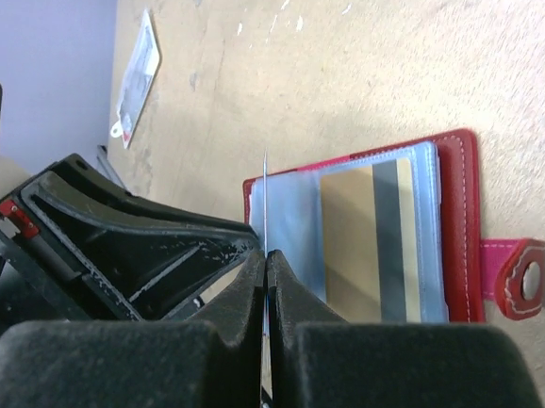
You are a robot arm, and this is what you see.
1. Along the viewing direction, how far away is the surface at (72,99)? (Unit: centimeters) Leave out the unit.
61.7
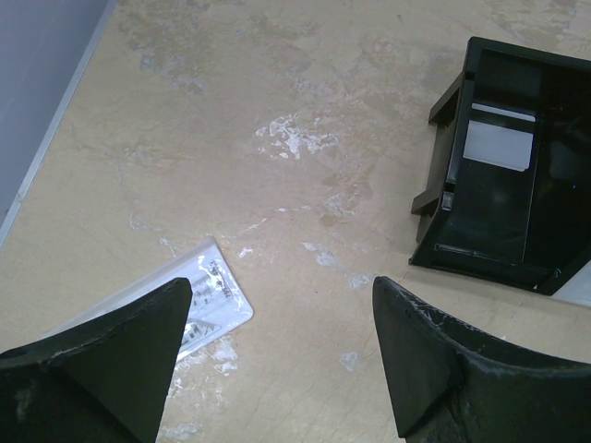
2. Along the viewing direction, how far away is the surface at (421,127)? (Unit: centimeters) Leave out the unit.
34.6
